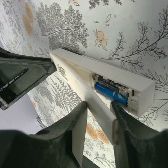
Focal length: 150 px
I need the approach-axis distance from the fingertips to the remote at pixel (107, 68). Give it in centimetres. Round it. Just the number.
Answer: 3
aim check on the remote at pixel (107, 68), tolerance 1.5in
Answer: yes
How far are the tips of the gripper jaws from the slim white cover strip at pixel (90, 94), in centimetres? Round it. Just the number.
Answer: 2
